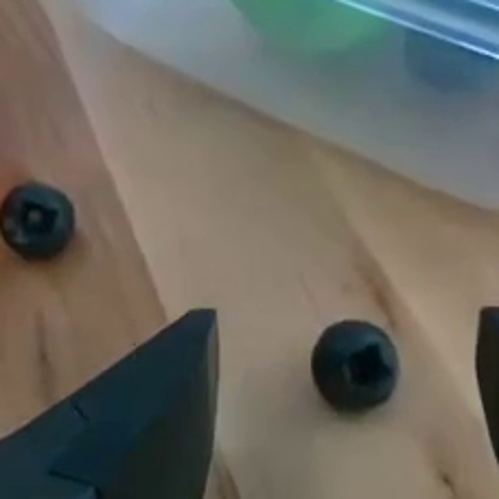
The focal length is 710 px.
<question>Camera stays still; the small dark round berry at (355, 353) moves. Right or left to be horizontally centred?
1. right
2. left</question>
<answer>2</answer>
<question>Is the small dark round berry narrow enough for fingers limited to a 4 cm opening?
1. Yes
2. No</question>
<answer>1</answer>
